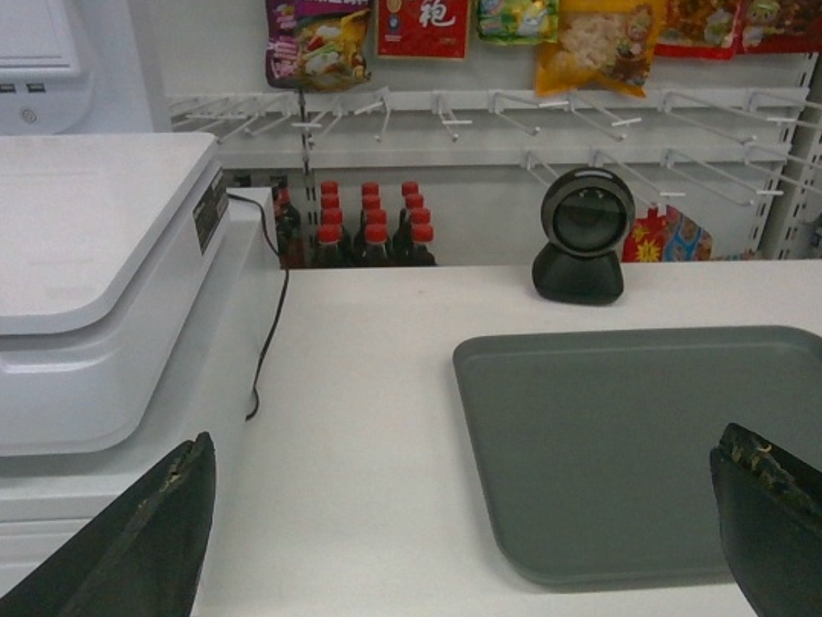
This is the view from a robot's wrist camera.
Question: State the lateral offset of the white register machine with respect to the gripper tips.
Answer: 142 mm to the left

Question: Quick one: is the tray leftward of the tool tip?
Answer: no

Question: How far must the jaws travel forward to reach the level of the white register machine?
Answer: 156 mm

